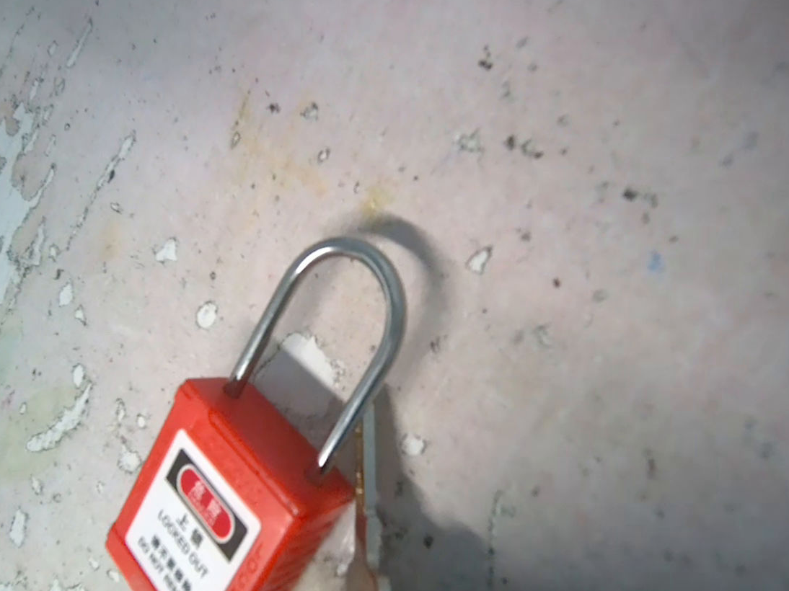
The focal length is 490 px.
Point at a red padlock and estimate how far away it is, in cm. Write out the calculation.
Position in the image: (234, 505)
Edge pixels: (177, 394), (347, 505)
Apparent size = sqrt((347 - 177)^2 + (505 - 394)^2) = 203 px
True size ≈ 4.1 cm
Depth = focal length * true size / apparent size = 490 * 4.1 / 203 = 9.9 cm
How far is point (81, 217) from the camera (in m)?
0.157
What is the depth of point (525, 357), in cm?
8.7
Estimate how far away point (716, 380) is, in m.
0.073
